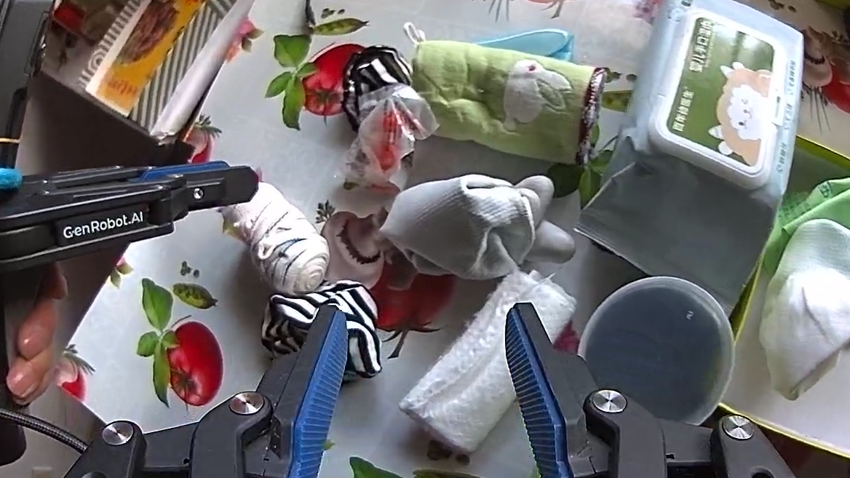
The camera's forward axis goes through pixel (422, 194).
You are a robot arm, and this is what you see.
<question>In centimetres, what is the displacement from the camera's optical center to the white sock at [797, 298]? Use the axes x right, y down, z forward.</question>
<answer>(17.3, 4.5, 15.0)</answer>
